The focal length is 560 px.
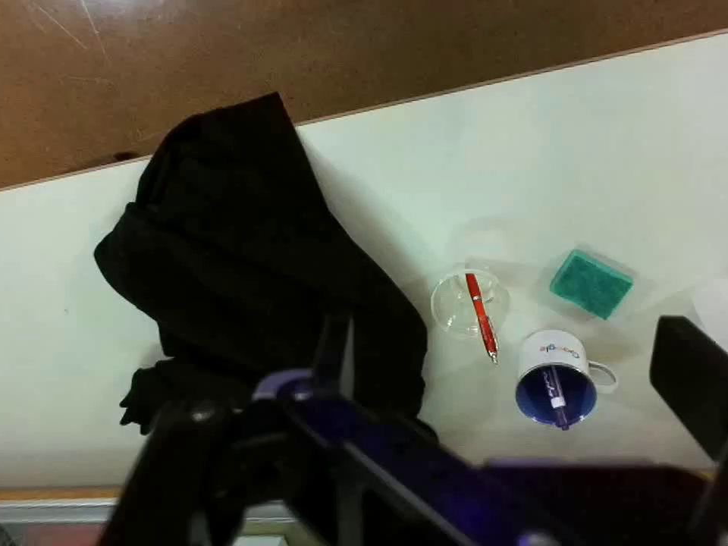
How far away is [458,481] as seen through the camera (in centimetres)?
8.2

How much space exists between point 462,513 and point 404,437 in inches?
0.84

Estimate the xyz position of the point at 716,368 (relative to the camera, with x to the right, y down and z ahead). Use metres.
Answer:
(0.082, 0.022, 0.124)

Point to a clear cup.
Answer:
(446, 307)

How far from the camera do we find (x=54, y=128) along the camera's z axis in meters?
1.70

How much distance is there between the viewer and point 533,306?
0.72m

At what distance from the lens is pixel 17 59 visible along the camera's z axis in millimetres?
1622

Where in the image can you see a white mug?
[550,351]

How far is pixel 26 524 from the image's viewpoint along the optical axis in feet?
3.29

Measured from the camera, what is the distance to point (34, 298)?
0.90 metres

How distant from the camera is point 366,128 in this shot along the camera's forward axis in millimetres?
664

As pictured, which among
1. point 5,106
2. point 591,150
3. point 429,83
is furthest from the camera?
point 5,106

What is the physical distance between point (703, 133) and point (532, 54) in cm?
81.4

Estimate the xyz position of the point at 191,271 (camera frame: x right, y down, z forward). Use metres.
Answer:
(-0.217, -0.002, 0.717)

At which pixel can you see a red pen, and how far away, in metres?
(481,314), 0.675 metres

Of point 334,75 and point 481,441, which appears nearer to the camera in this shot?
point 481,441

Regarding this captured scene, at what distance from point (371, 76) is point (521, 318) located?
35.68 inches

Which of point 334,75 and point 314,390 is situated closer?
point 314,390

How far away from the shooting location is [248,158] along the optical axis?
2.212ft

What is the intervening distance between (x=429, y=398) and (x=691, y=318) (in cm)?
36.9
